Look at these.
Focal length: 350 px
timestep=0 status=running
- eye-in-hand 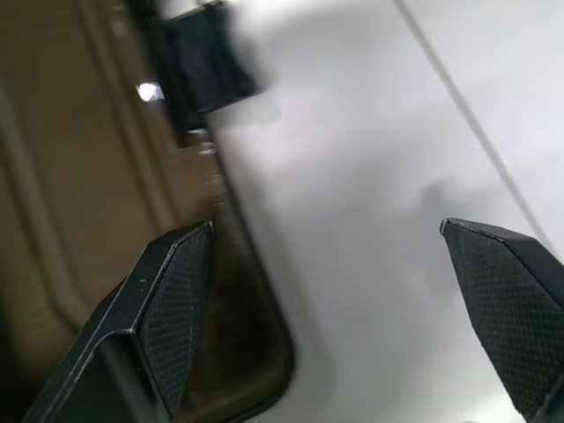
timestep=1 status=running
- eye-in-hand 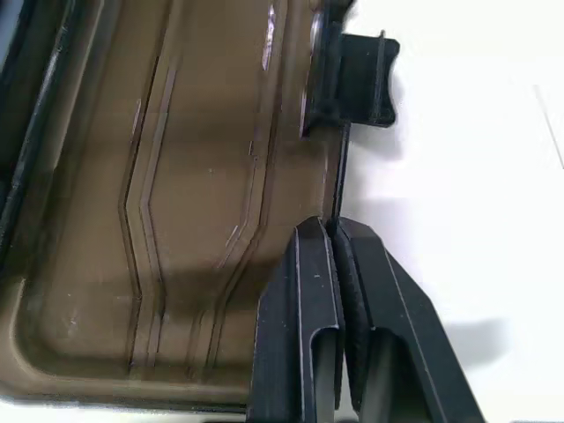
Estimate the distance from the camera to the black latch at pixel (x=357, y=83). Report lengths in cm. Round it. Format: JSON {"value_cm": 11}
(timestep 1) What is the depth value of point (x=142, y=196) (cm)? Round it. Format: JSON {"value_cm": 10}
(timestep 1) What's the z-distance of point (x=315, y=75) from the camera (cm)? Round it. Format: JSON {"value_cm": 11}
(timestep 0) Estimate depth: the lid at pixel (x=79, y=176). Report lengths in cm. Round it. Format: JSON {"value_cm": 11}
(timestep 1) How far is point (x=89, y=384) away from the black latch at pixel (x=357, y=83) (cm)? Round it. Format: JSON {"value_cm": 11}
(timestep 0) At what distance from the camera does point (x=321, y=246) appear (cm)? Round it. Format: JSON {"value_cm": 12}
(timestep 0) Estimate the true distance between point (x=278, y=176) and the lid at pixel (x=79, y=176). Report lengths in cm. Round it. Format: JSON {"value_cm": 7}
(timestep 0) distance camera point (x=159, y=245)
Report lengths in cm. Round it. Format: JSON {"value_cm": 8}
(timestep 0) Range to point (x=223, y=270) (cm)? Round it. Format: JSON {"value_cm": 11}
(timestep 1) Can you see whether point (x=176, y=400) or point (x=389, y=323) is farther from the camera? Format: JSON {"value": "point (x=176, y=400)"}
